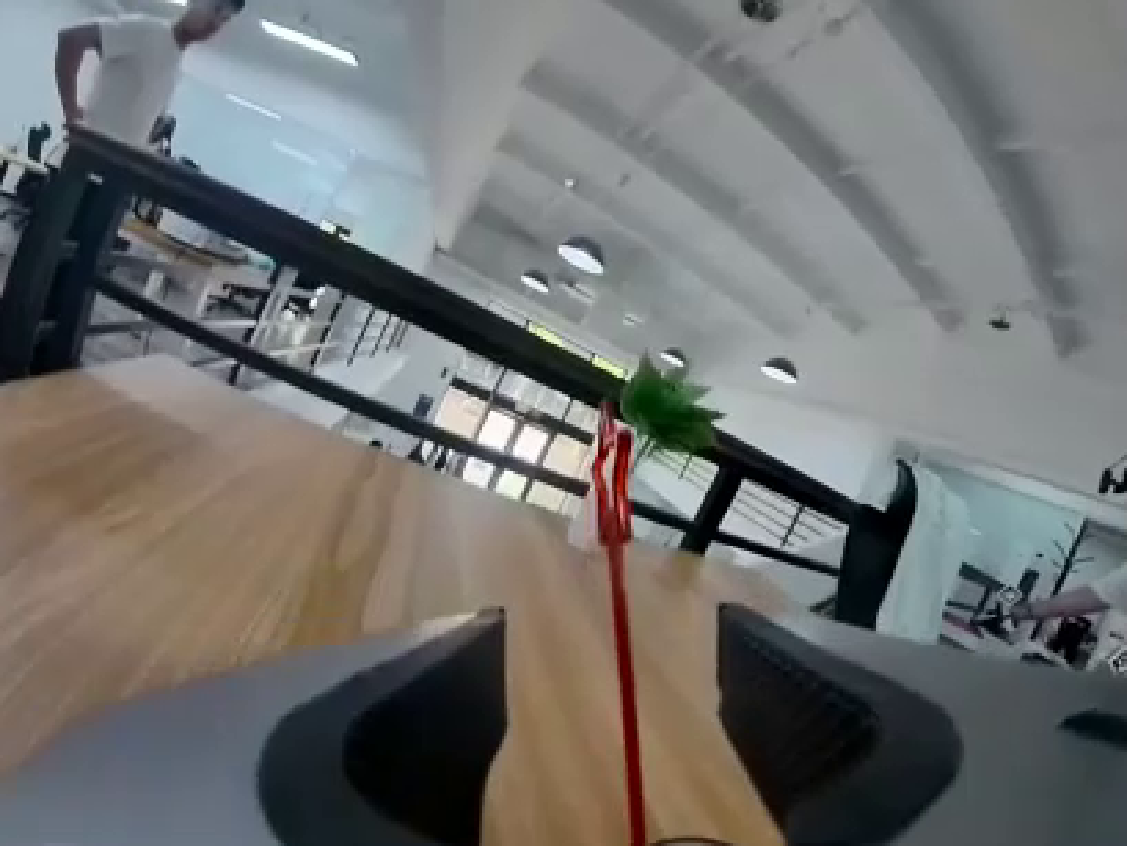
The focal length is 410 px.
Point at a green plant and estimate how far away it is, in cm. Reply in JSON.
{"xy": [670, 420], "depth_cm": 49.3}
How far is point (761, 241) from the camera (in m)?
4.83
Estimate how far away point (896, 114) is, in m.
2.33
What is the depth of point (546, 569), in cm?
52.2
